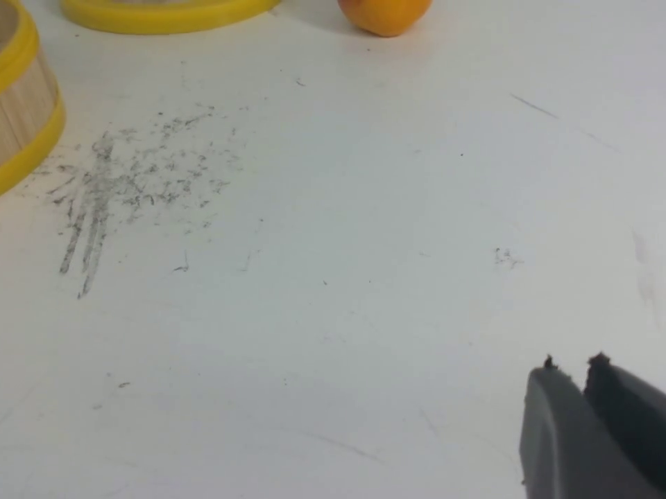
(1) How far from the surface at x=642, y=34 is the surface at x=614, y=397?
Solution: 50 centimeters
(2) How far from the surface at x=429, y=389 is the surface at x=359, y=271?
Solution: 8 centimeters
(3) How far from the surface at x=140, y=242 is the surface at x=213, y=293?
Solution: 6 centimeters
